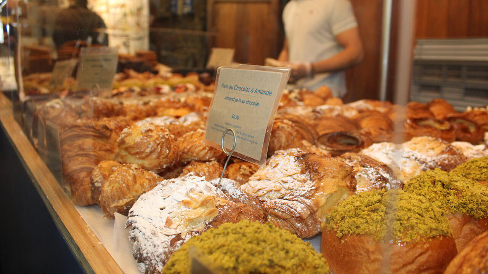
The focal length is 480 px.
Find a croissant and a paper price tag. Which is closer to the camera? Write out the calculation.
Croissant: at (148, 147), depth ≈ 56.1 cm
Paper price tag: at (246, 109), depth ≈ 49.1 cm
Compare the depths: 49.1 < 56.1
Closer to the camera: paper price tag
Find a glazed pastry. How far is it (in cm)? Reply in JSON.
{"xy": [300, 188], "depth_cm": 48.9}
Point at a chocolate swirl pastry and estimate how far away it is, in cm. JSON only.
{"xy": [344, 142], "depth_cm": 72.4}
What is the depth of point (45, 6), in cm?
91.6
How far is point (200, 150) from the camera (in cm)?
58.9
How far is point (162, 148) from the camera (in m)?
0.569
